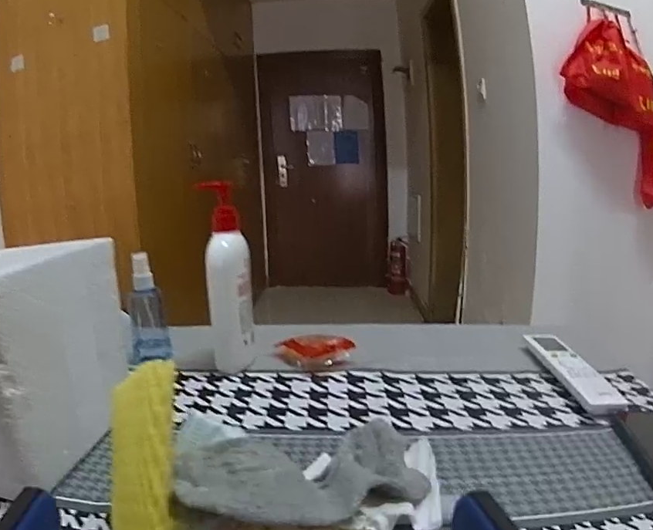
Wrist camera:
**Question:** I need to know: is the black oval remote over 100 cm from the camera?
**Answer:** Can't see any black oval remote.

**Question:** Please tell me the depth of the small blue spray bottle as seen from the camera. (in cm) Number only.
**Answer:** 50.6

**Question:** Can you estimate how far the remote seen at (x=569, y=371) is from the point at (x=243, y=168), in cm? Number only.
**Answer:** 310.0

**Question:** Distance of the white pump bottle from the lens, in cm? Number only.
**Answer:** 46.7

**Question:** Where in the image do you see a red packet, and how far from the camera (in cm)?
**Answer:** (x=315, y=349), 49.2 cm

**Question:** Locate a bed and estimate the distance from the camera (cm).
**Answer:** Bed not found.

